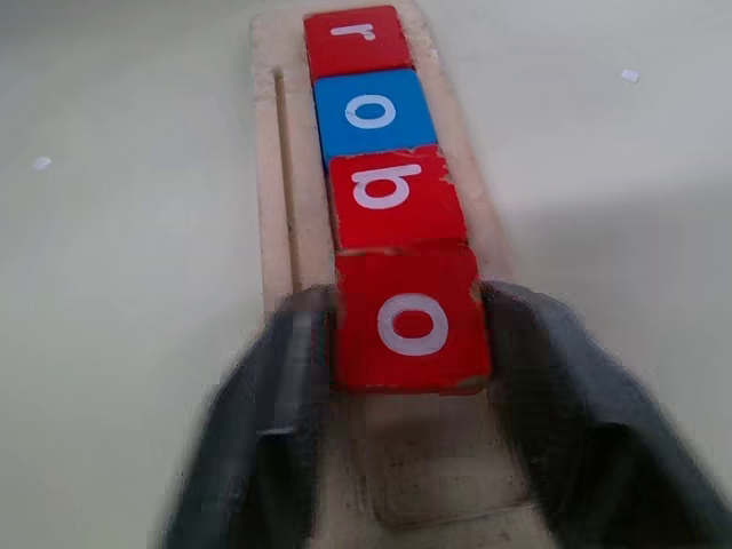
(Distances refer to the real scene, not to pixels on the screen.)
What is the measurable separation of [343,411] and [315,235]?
4.4cm

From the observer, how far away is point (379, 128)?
115mm

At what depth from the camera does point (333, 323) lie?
0.291 feet

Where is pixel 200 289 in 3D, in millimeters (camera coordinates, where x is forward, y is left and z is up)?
(106, 38, -4)

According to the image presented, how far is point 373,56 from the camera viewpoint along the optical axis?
5.18 inches

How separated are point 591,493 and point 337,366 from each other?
0.045 metres

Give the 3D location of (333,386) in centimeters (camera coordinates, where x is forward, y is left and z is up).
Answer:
(8.4, 0.5, -2.1)

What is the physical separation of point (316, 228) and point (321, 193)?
0.010 metres

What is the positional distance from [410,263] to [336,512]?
5.1 centimetres

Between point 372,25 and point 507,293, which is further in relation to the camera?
point 372,25

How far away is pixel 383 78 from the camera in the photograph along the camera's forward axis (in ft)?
0.419

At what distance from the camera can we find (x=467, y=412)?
0.287 ft

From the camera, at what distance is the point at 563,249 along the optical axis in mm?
110

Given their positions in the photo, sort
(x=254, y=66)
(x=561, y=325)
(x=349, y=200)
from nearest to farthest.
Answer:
1. (x=561, y=325)
2. (x=349, y=200)
3. (x=254, y=66)

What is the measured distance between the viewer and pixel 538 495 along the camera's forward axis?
6.9 centimetres

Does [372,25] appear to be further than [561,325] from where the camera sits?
Yes

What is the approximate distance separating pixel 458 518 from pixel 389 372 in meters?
0.030

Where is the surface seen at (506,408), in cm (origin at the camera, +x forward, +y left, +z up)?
(8.2, -2.7, -2.5)

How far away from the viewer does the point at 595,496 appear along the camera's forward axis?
0.203ft

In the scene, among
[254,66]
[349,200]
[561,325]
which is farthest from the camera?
[254,66]

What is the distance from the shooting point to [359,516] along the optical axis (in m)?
0.086

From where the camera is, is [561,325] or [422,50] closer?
[561,325]

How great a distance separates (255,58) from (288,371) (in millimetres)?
115
